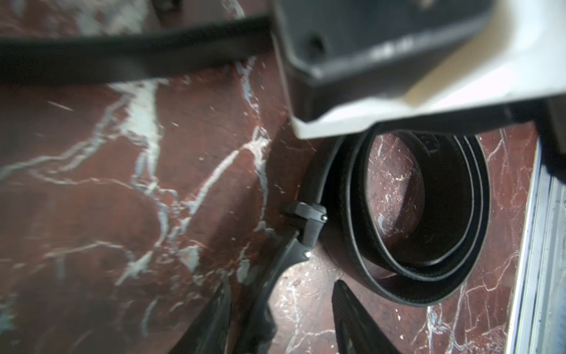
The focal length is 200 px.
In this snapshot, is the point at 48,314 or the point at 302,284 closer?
the point at 48,314

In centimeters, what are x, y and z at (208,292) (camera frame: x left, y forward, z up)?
(4.3, 11.5, -6.3)

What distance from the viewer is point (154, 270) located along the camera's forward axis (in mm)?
106

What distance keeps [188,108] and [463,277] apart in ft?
0.69

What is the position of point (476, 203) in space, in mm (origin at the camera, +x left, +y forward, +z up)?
(-152, 155, -20)

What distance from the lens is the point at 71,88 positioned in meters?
0.10

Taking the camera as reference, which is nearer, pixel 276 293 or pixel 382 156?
pixel 276 293

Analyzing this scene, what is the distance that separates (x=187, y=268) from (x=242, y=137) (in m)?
0.08

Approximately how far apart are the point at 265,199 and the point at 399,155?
0.419 ft

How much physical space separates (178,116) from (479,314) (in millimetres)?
326

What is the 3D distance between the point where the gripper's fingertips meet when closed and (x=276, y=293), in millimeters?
40

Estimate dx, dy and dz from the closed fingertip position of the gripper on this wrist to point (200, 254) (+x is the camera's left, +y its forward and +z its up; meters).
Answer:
(0.048, 0.019, 0.008)

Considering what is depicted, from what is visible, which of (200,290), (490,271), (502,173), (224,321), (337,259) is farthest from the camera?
(502,173)

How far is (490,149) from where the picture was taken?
0.23 metres

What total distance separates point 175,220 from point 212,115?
0.202 feet

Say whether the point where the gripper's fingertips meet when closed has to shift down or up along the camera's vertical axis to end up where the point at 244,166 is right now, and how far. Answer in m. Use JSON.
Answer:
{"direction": "up", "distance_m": 0.056}

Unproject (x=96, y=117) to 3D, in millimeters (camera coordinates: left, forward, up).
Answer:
(95, 101, 28)

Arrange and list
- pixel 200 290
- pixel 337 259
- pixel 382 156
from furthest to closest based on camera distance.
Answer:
pixel 382 156 > pixel 337 259 > pixel 200 290

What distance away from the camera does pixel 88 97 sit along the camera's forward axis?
0.329ft

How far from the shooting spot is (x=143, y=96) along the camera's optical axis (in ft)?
0.36

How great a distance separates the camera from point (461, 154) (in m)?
0.16

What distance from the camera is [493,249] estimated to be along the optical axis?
22.1cm

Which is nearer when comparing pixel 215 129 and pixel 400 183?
pixel 215 129

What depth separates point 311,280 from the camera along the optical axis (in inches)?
5.47

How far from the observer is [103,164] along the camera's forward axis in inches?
3.98

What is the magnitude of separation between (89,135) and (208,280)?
0.10 meters

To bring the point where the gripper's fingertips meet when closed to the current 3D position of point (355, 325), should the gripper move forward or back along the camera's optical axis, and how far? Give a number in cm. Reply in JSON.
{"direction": "back", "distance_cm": 2.8}
